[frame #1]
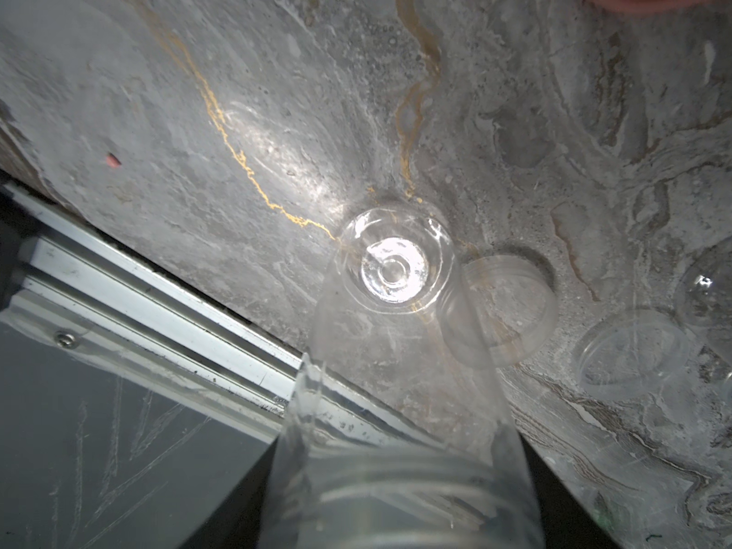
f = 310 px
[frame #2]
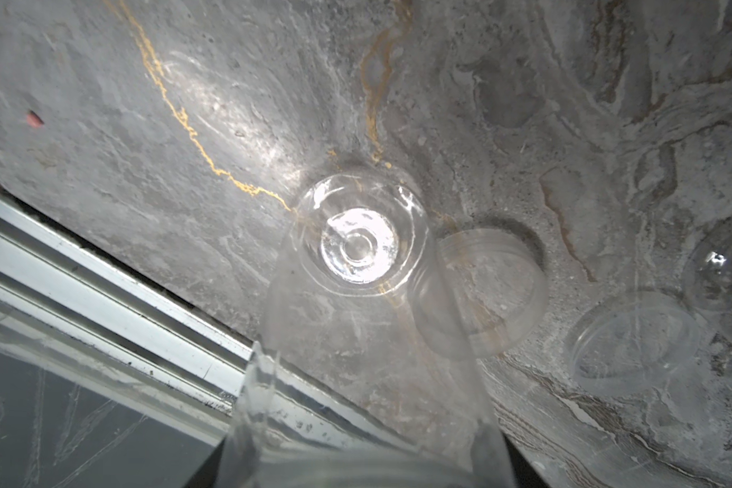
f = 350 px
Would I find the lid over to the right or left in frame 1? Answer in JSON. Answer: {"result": "right"}
